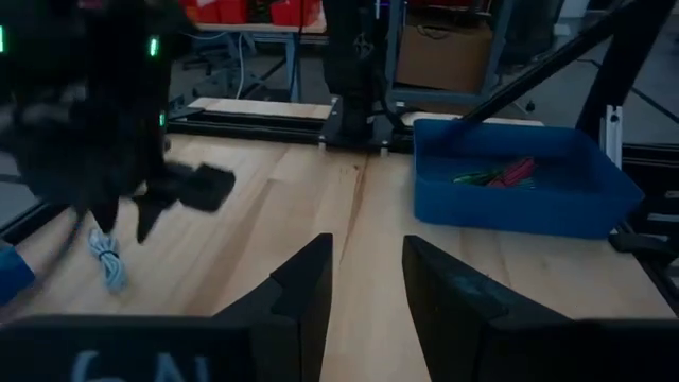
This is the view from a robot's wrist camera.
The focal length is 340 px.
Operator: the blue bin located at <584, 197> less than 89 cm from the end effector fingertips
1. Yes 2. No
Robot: 1.
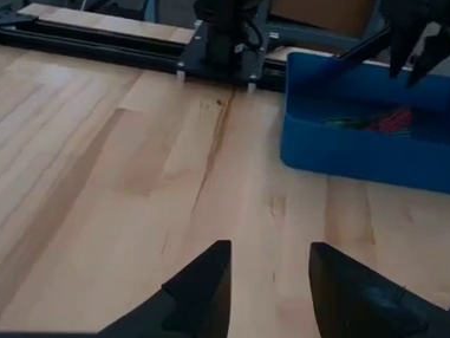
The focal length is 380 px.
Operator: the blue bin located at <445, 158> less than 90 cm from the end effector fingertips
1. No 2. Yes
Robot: 2.
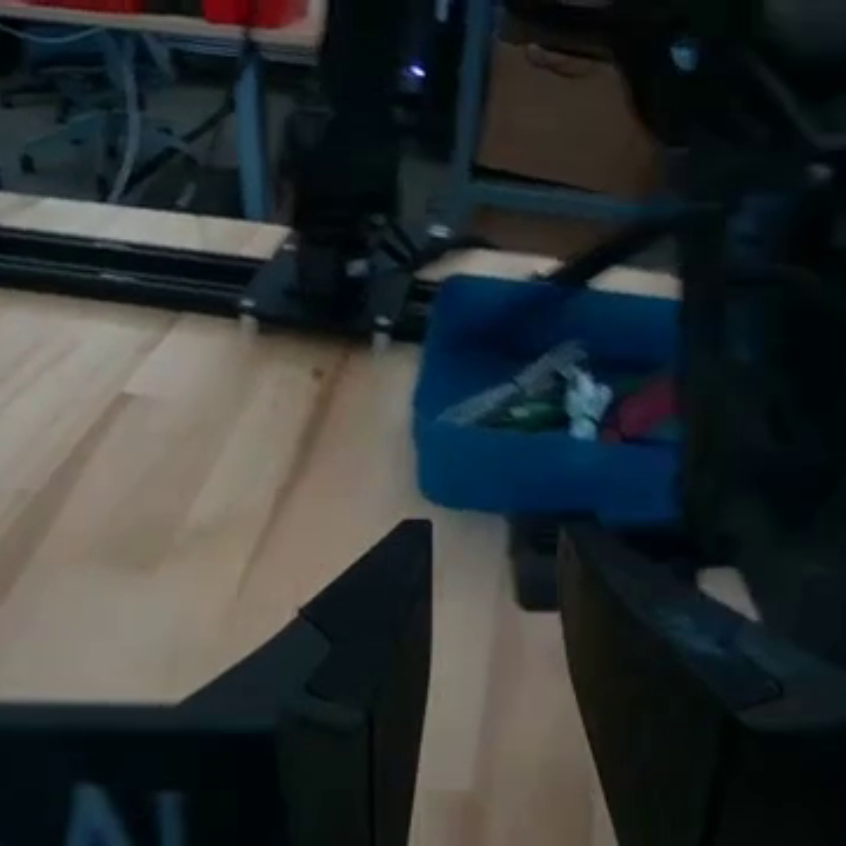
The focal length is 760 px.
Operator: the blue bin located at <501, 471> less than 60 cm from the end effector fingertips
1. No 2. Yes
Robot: 2.
